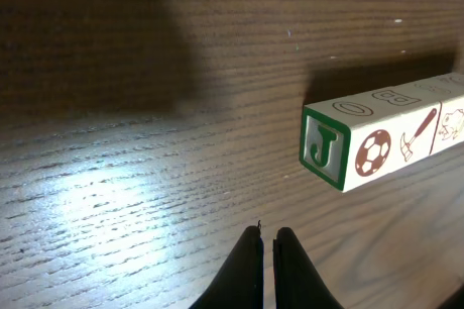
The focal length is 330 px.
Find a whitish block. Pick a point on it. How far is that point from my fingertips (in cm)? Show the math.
Where the fingertips would meet: pixel (265, 244), depth ≈ 9.5 cm
Whitish block: pixel (372, 130), depth ≈ 13.0 cm
Forward = object depth - fingertip depth = 13.0 - 9.5 = 3.5 cm
Right of the fingertips ≈ 4.2 cm
Down from the fingertips ≈ -3.3 cm
Straight-line distance = √(forward² + right² + down²) = √(3.5² + 4.2² + (-3.3)²) = 6.4 cm
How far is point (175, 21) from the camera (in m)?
0.102
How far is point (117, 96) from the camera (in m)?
0.100
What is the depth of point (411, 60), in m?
0.178
